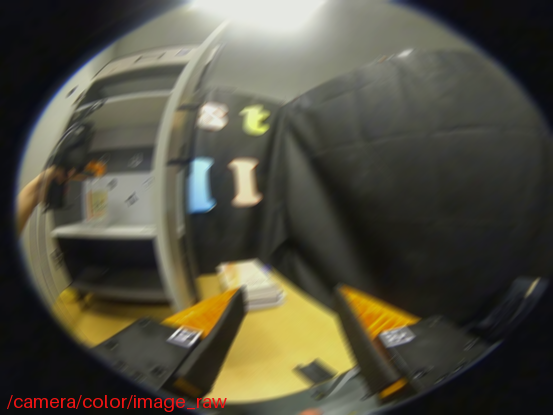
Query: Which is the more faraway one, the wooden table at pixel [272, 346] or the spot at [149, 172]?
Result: the spot at [149, 172]
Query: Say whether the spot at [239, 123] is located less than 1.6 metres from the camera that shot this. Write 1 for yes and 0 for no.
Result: 1
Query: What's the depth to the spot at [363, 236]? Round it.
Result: 0.79 metres
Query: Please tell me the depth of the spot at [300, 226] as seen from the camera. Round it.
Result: 1.08 metres
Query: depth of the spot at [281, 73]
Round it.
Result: 1.29 metres
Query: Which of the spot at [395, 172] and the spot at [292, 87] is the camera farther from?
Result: the spot at [292, 87]
